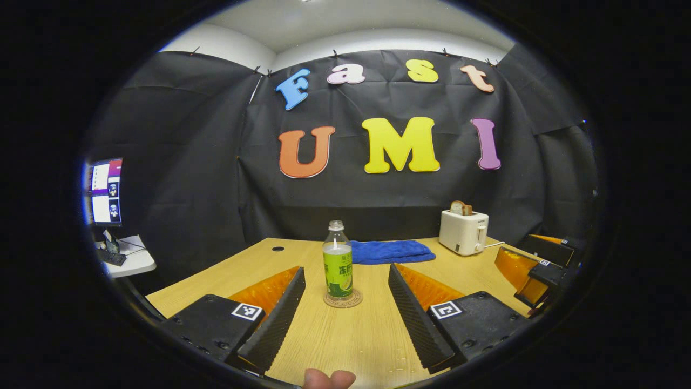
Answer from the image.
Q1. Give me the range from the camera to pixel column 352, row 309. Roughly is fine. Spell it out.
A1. Twenty-six centimetres

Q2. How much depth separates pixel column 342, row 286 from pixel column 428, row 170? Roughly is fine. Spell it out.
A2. Thirty-six centimetres

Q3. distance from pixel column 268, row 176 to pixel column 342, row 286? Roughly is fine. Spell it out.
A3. Seventy centimetres

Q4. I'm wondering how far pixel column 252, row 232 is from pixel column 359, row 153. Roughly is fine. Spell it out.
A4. Seventy-one centimetres

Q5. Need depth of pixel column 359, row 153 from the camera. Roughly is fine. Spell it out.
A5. Seventy centimetres

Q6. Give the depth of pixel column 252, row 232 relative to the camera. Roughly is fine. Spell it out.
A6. Eighty-two centimetres

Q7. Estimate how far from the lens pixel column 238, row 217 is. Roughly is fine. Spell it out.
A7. Eighty centimetres

